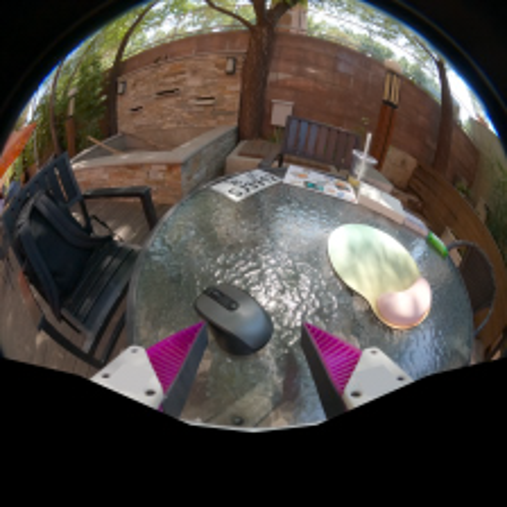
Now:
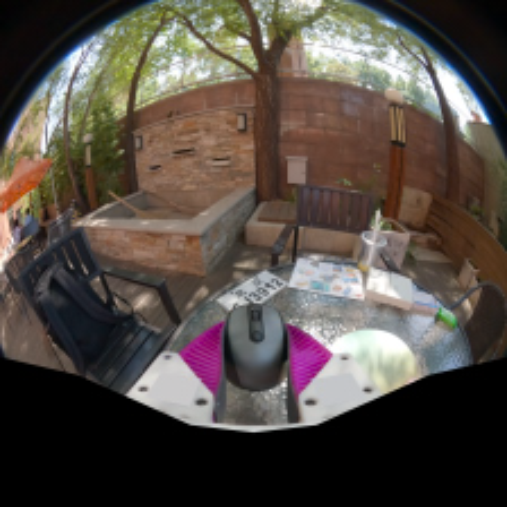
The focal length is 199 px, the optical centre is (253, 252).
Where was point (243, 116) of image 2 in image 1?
[232, 60]
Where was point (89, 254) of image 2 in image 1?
[71, 180]
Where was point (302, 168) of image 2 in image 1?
[287, 112]
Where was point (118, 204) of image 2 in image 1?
[97, 148]
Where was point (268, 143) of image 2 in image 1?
[255, 86]
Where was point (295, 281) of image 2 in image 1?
[289, 179]
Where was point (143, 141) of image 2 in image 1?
[127, 85]
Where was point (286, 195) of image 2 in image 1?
[268, 136]
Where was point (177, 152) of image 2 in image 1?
[160, 93]
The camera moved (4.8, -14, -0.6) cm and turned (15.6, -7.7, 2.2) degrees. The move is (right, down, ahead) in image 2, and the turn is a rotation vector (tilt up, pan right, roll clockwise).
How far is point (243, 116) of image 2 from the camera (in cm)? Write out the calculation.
Same point in image 1: (232, 60)
Lens distortion: too large to triangulate
Estimated depth ≈ 254.9 cm
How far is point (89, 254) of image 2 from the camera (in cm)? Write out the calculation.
Same point in image 1: (71, 180)
Lens distortion: too large to triangulate
Estimated depth ≈ 70.7 cm
